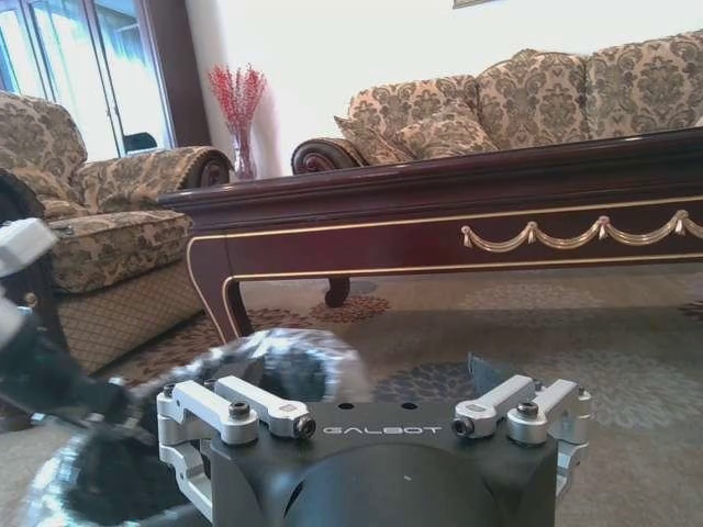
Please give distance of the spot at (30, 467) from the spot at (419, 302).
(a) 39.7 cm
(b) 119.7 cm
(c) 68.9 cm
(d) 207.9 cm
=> (b)
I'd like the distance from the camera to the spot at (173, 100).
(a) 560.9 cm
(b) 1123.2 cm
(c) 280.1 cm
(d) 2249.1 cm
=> (c)
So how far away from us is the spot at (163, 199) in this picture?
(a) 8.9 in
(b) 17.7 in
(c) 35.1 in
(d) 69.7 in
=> (c)
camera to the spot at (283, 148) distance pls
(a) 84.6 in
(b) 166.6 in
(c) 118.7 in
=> (c)
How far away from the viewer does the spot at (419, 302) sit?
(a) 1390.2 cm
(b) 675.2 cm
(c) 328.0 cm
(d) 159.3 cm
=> (d)
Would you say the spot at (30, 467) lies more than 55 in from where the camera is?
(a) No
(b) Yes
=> (a)
